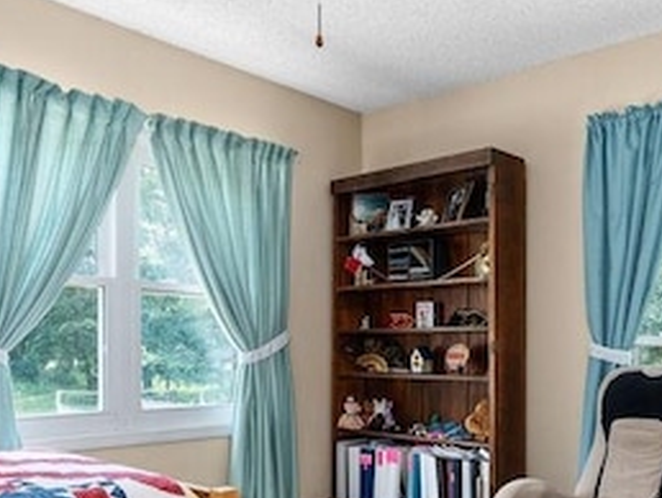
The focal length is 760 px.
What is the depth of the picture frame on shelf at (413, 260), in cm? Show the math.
Edge pixels: (386, 261), (434, 261)
Physical size ≈ 26.0 cm
Size in pixels = 434 - 386 = 48 px
Distance from the camera = focal length · physical size / size in pixels = 760 · 26.0 / 48 = 411.7 cm
